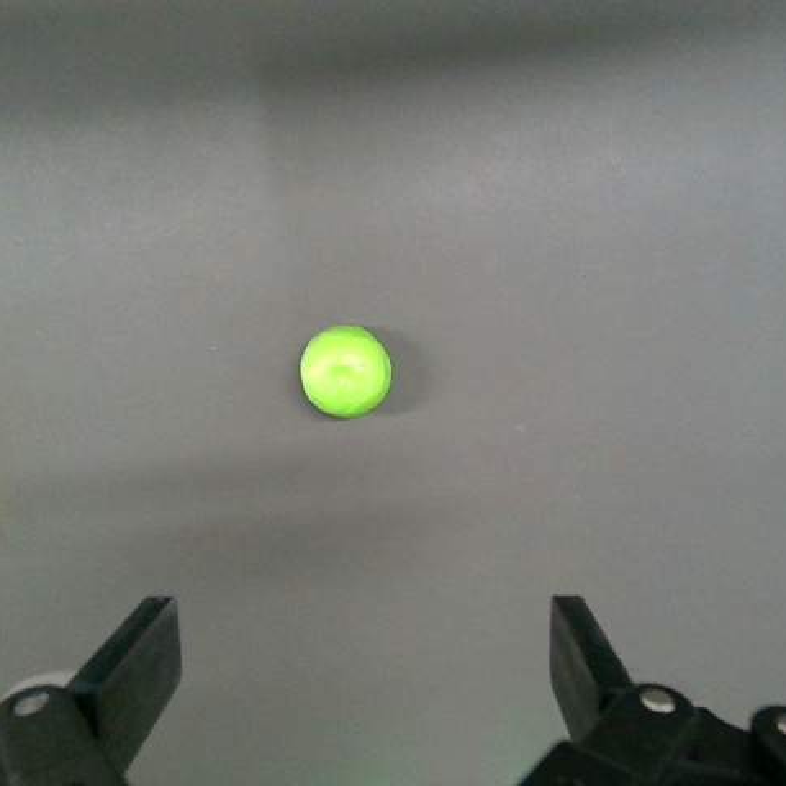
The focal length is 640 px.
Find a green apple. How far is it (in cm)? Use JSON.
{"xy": [344, 372], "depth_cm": 51.9}
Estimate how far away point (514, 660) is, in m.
0.637
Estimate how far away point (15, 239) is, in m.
0.564
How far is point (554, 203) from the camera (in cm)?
54.6
